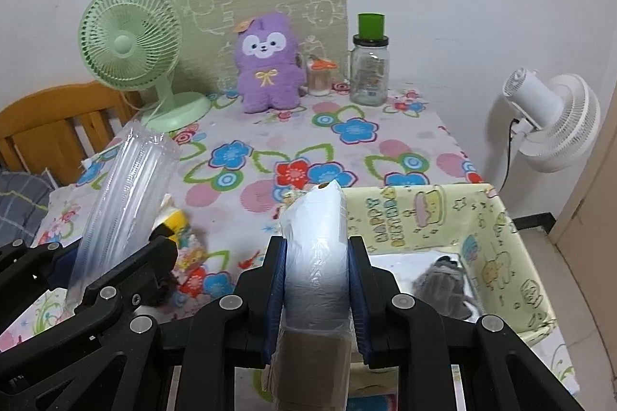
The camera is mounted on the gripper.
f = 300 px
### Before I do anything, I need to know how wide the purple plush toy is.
~12.9 cm.

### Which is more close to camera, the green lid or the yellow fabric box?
The yellow fabric box.

